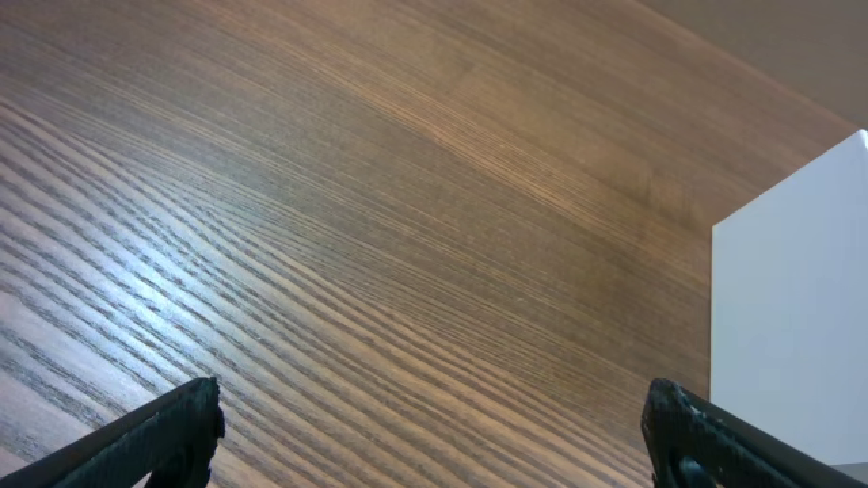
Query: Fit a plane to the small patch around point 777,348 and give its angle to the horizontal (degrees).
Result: 88
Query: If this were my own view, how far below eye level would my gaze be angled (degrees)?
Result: 54
